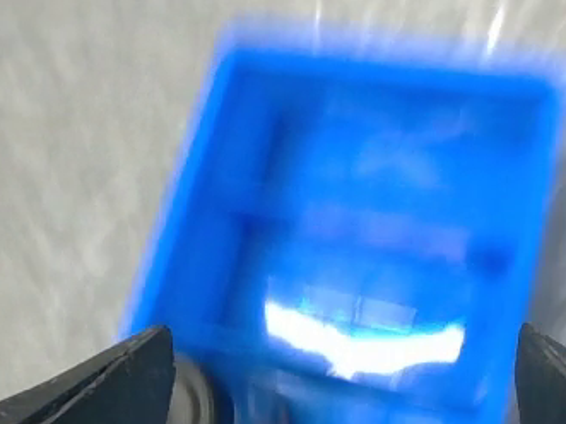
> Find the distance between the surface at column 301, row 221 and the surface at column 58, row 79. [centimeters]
26.1 cm.
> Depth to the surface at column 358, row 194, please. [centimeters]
44.3 cm.
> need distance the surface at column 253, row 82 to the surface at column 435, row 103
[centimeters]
11.4 cm.
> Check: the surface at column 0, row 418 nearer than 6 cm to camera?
No.
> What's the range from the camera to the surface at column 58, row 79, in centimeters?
56.8 cm.
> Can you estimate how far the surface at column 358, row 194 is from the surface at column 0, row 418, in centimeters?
35.9 cm.
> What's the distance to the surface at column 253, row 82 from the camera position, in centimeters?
42.9 cm.
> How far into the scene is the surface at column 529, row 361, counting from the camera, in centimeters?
13.0 cm.
